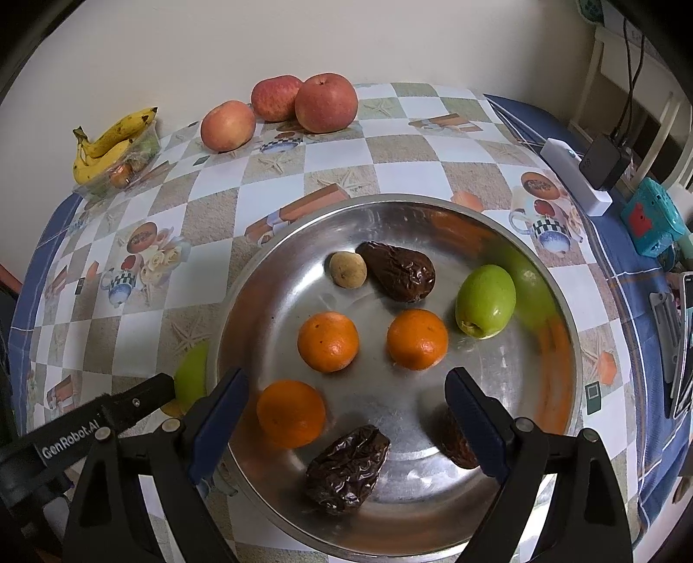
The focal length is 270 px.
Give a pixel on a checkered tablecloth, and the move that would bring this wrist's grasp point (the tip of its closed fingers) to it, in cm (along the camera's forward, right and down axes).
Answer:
[143, 225], offset (10.4, -23.4, -12.0)

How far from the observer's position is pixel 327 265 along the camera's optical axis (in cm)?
18.4

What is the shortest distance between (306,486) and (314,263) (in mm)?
140

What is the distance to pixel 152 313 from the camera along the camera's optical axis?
0.189 meters

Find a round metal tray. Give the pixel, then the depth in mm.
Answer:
[558,303], 132 mm

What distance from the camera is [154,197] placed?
251 millimetres

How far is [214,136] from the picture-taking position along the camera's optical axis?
24.2 centimetres

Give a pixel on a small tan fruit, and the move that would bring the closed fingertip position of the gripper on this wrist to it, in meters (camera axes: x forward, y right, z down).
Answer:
(347, 269), offset (0.041, 0.000, -0.055)

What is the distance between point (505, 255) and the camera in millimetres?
159

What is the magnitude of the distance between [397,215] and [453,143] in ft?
0.483

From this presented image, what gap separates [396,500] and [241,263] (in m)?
0.201

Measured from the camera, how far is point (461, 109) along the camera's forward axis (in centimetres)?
28.2

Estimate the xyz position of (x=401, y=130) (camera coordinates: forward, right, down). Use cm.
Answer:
(25.8, 6.4, -19.2)

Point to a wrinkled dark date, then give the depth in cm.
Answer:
(346, 469), 11.2 cm

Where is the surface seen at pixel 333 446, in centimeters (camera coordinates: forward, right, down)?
(12.7, -0.7, 8.0)

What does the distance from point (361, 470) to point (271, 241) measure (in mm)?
145

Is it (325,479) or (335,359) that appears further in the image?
(335,359)

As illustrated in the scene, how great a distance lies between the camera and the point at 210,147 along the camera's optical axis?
25.9cm

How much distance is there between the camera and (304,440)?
4.83 inches

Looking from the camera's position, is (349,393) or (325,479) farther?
(349,393)

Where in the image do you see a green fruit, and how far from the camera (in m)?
(484,300), 0.136 m

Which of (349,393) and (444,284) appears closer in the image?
(349,393)
